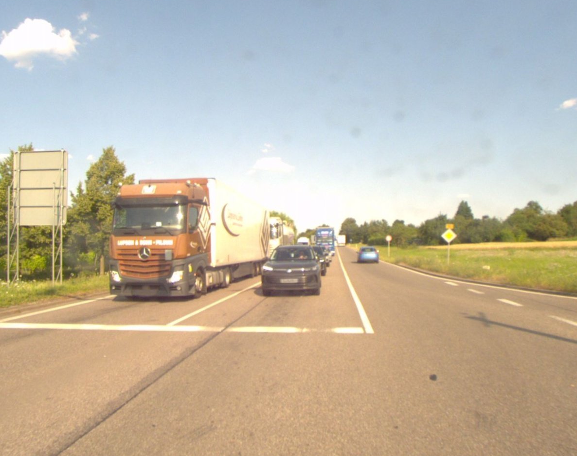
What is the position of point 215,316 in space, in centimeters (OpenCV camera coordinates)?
(-186, 218, 1077)

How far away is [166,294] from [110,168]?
2349 cm

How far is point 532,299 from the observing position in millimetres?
13391

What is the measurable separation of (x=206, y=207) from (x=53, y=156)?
21.9ft

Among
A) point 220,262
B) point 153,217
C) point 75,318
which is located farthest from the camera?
point 220,262

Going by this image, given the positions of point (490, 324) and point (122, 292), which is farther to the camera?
point (122, 292)

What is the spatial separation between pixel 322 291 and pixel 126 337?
904 centimetres

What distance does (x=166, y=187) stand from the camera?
1320 cm

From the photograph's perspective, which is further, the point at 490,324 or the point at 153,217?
the point at 153,217

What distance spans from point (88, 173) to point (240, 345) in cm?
2887

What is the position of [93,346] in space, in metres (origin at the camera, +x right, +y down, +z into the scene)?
(-3.49, 2.09, 7.50)

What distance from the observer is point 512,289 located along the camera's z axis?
50.8ft

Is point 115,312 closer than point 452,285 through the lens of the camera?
Yes

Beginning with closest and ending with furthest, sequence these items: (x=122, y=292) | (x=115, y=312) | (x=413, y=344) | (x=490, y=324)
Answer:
(x=413, y=344) → (x=490, y=324) → (x=115, y=312) → (x=122, y=292)

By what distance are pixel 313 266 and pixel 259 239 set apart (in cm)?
1033

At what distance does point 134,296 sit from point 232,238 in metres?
6.46

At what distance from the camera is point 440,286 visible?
1725 cm

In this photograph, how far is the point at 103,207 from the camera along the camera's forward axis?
30.0 metres

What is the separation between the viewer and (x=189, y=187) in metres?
12.9

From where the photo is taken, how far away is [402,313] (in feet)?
35.2

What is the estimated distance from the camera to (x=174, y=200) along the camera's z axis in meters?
12.6

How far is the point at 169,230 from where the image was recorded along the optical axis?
12.4m

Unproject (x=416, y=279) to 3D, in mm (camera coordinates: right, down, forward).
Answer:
(5791, 2406, 20854)
